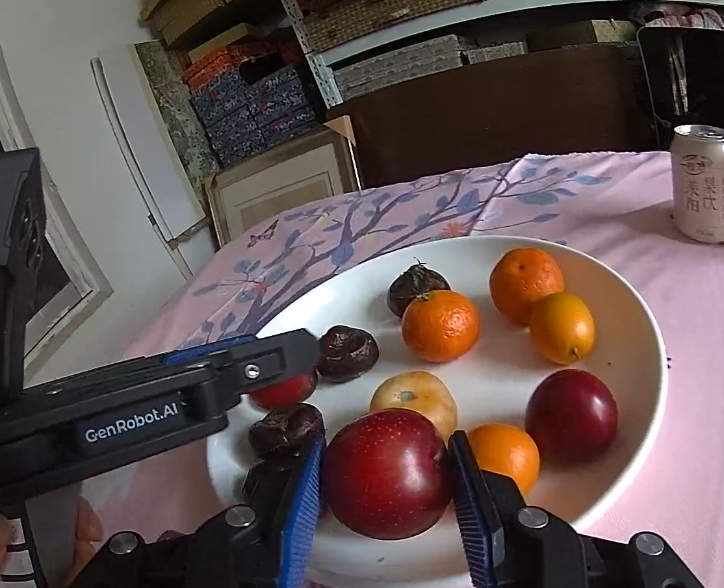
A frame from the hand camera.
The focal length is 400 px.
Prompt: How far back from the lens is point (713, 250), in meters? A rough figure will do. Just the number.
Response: 0.22

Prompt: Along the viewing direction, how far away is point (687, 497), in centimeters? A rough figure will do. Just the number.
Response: 11

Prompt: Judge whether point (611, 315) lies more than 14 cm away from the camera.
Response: yes

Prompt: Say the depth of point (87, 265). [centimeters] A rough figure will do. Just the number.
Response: 114

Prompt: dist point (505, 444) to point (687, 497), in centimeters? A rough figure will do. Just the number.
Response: 9

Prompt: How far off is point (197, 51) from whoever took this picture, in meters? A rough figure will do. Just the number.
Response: 1.29

